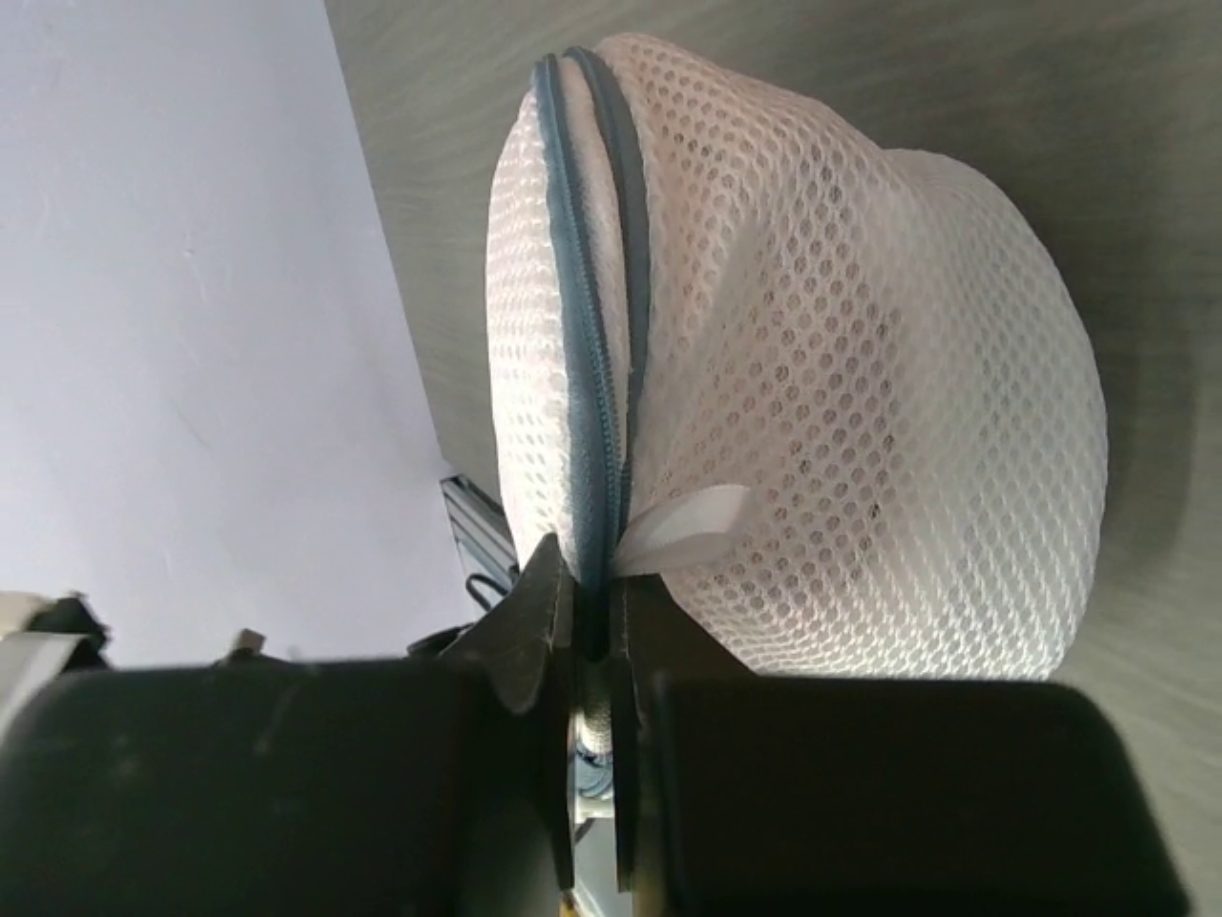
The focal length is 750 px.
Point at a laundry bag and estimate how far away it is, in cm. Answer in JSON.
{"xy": [795, 377], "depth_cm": 12.9}
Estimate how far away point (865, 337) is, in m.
0.131
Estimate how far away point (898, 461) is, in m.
0.137
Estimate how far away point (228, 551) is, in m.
0.743
